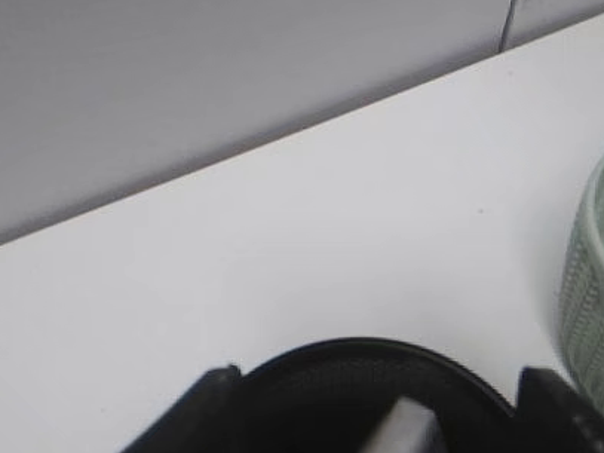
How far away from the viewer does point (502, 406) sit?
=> It's 16.1 centimeters away.
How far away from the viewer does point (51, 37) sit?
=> It's 23.7 centimeters away.
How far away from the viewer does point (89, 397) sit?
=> It's 26.6 centimeters away.
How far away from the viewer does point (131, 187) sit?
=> It's 30.9 centimeters away.
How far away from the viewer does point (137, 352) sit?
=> It's 27.4 centimeters away.
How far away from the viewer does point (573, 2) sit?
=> It's 34.0 centimeters away.
